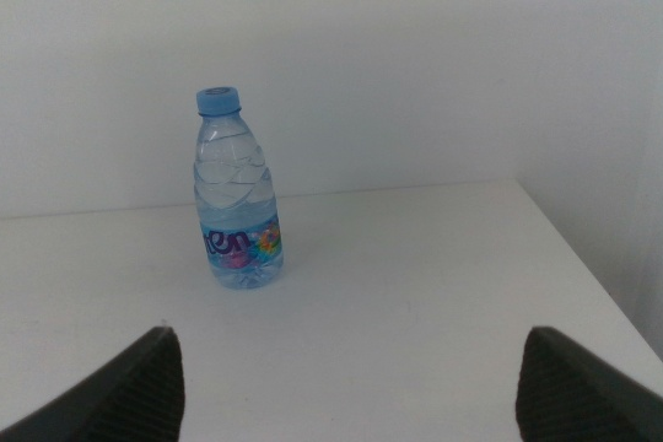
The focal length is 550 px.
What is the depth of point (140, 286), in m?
0.49
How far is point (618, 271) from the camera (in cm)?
71.0
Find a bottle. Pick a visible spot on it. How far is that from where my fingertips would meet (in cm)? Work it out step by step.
Where the fingertips would meet: pixel (352, 368), depth: about 11.9 cm
Bottle: pixel (232, 186), depth: about 44.0 cm
Ahead = object depth - fingertip depth = 44.0 - 11.9 = 32.1 cm
Right of the fingertips: about -7.7 cm
Down from the fingertips: about -5.9 cm
Straight-line distance = sqrt(ahead^2 + right^2 + down^2) = sqrt(32.1^2 + (-7.7)^2 + (-5.9)^2) = 33.5 cm
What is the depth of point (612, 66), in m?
0.59
